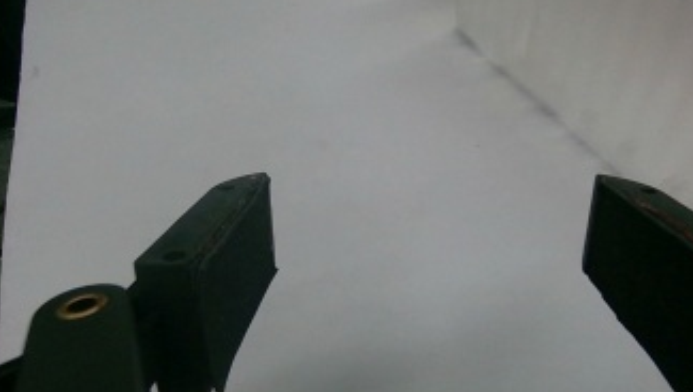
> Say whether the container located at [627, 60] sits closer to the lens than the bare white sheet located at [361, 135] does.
yes
